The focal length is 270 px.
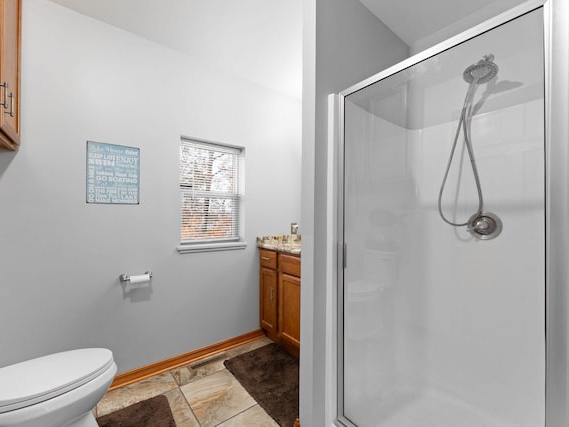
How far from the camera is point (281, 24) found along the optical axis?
1.80 m

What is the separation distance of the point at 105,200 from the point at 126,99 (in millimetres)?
734

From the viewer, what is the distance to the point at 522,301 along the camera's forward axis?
123 cm

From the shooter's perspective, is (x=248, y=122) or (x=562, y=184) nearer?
(x=562, y=184)

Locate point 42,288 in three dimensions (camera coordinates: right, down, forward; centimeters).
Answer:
(-148, 46, 162)

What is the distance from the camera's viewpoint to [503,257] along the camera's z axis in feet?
4.34

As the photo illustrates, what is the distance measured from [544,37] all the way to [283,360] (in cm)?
233

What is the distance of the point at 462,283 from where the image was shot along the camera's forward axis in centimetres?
146

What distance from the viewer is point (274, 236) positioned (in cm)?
271

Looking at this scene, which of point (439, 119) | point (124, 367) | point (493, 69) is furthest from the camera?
point (124, 367)

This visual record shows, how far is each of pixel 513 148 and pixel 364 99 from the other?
0.66m

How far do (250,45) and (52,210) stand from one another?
176 cm

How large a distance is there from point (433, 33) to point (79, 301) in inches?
114

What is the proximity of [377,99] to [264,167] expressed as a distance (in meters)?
1.48

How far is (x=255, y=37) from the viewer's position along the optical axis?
1.93 metres

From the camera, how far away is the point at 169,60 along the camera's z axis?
81.6 inches

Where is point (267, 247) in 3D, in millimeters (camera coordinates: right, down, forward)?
(-159, 313, 2461)

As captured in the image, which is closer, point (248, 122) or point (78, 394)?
point (78, 394)

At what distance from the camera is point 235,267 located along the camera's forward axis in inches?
97.1

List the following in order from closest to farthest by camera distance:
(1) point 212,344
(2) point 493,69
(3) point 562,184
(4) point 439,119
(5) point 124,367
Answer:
1. (3) point 562,184
2. (2) point 493,69
3. (4) point 439,119
4. (5) point 124,367
5. (1) point 212,344

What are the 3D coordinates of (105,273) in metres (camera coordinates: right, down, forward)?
(-1.24, 0.41, 1.83)

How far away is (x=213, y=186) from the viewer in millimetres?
2429

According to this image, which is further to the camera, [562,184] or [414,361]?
[414,361]
